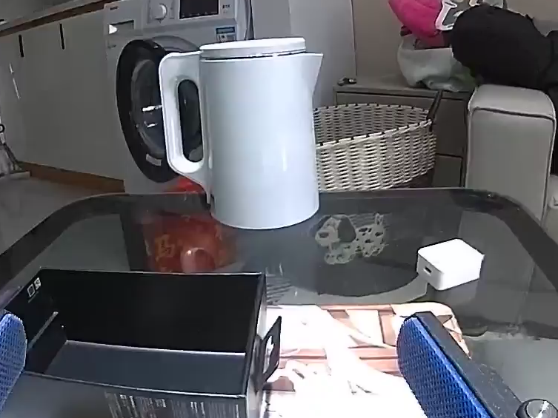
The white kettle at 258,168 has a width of 8 in.
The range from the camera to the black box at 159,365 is 13 in.
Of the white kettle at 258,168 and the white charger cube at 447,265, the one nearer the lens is the white charger cube.
